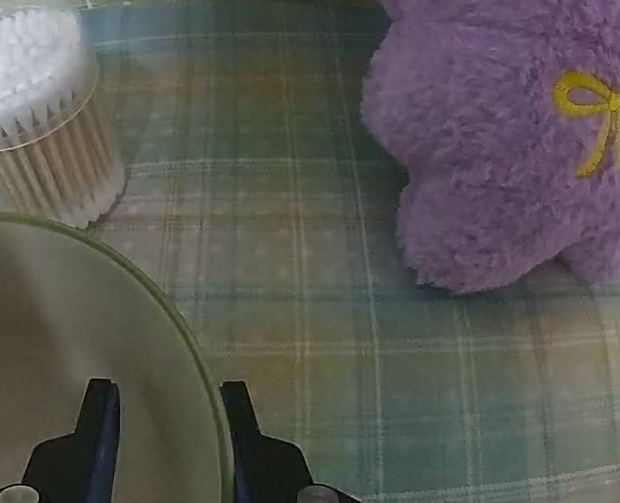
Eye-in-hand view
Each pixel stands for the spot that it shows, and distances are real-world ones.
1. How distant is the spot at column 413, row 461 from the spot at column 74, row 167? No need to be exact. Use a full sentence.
The actual distance between the spot at column 74, row 167 and the spot at column 413, row 461 is close to 6 inches.
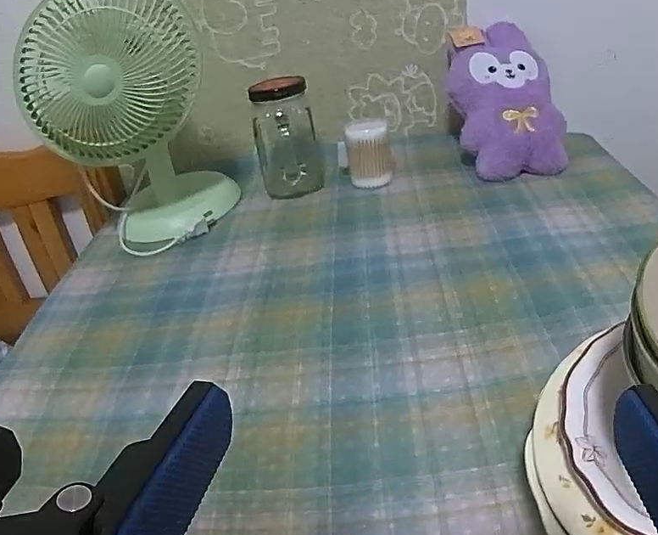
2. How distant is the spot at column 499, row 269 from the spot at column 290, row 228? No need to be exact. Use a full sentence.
The actual distance between the spot at column 290, row 228 and the spot at column 499, row 269 is close to 9 inches.
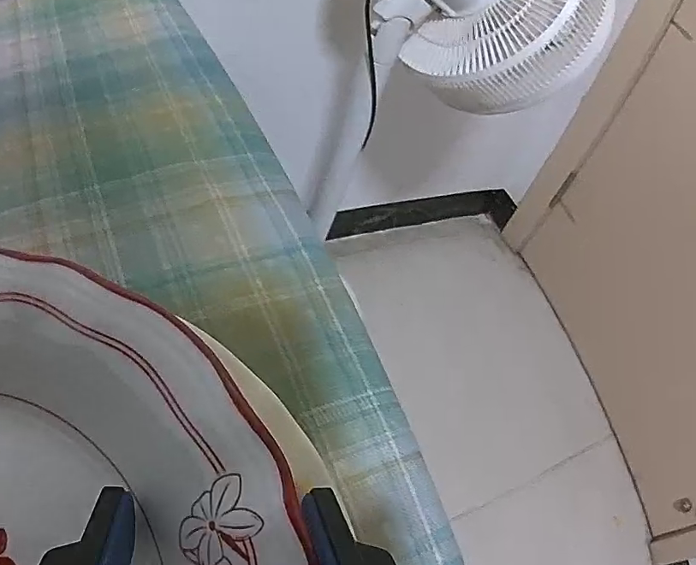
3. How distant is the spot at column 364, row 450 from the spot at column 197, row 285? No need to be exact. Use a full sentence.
The actual distance between the spot at column 197, row 285 and the spot at column 364, row 450 is close to 3 inches.
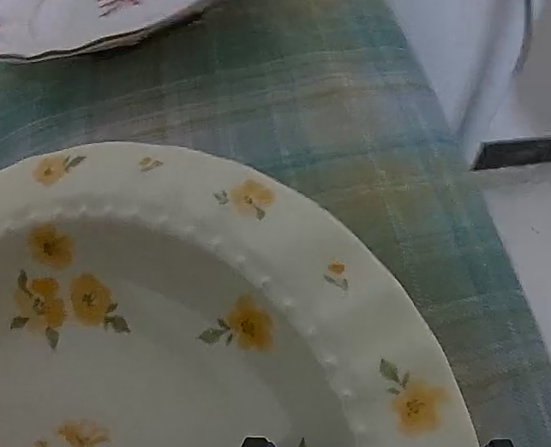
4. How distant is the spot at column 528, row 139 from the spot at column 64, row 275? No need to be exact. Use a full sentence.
The actual distance between the spot at column 64, row 275 and the spot at column 528, row 139 is close to 42 inches.
